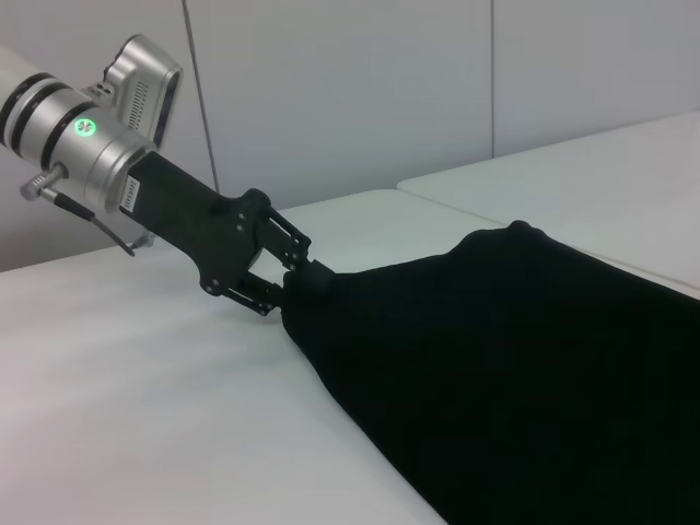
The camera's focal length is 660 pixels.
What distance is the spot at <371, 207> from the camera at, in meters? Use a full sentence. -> The distance between the lens and the spot at <371, 207> is 0.772 m.
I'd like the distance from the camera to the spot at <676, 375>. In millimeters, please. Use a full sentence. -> From the viewpoint of this photo, the spot at <676, 375> is 379 mm away.
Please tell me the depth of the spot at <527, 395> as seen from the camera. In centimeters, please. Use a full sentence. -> The range from the camera to the spot at <527, 395> is 37.1 cm.
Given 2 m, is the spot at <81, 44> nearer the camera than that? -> yes
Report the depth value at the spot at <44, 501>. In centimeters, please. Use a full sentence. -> The distance between the lens and the spot at <44, 501> is 33.3 cm.
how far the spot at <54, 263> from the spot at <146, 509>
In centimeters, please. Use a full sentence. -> distance from the spot at <54, 263> to the spot at <146, 509> is roughly 43.5 cm
